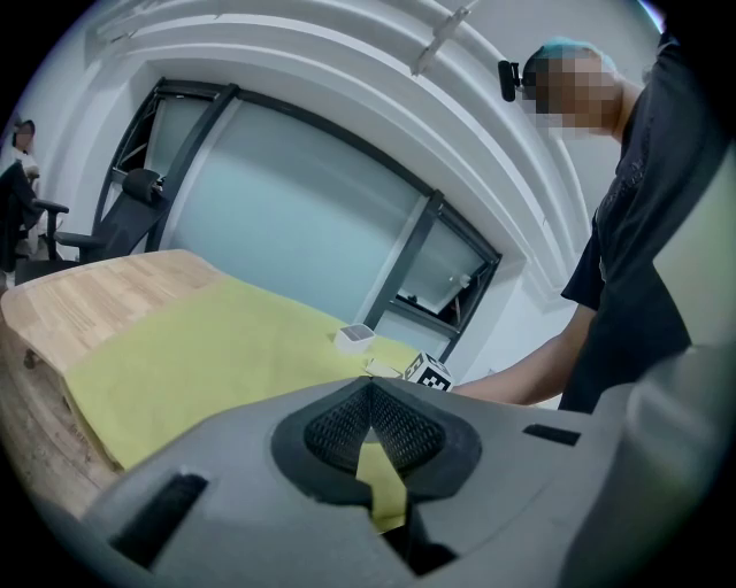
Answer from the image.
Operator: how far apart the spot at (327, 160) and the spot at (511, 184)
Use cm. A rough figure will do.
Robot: approximately 120 cm
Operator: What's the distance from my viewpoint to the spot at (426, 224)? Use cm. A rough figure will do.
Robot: approximately 114 cm
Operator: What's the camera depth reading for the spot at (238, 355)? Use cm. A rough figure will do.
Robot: approximately 32 cm
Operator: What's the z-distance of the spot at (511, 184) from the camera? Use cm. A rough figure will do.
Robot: approximately 83 cm
